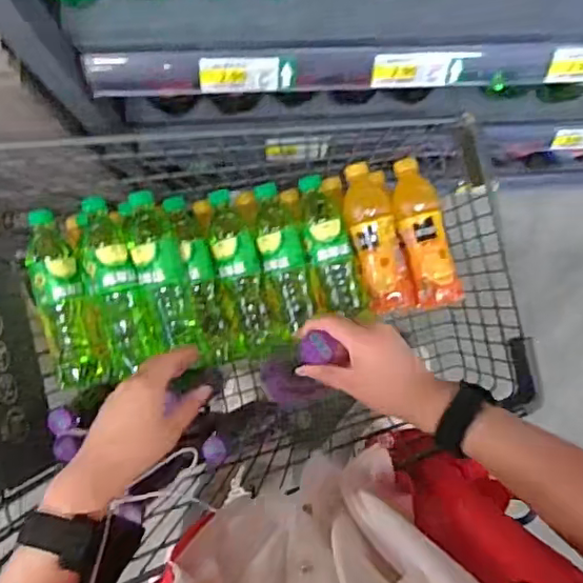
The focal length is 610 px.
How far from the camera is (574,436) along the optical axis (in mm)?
1492

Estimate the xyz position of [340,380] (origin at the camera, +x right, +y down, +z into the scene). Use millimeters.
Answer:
(43, 77, 531)

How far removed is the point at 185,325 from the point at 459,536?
416mm

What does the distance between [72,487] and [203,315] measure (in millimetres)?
413

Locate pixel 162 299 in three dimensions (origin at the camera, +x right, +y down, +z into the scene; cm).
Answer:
(-16.5, 1.0, 78.2)

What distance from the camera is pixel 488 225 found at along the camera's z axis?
726mm

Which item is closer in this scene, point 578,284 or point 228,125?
point 228,125

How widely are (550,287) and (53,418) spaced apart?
1209mm

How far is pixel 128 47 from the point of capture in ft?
1.924

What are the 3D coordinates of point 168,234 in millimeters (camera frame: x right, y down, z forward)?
(-159, -74, 790)

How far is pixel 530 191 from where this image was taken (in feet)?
4.532

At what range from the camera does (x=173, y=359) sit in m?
0.529

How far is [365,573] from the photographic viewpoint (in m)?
0.377

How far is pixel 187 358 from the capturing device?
1.757ft

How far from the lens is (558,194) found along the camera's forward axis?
4.566ft

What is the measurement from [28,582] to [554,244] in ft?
4.453

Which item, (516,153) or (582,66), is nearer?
(582,66)

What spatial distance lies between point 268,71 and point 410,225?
12.35 inches

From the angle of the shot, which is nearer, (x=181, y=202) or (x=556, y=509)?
(x=556, y=509)

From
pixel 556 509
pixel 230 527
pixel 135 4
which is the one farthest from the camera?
pixel 135 4

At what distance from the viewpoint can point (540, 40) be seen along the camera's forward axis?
2.255ft

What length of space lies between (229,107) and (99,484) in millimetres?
558

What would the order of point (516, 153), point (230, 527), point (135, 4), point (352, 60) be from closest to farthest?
1. point (230, 527)
2. point (135, 4)
3. point (352, 60)
4. point (516, 153)
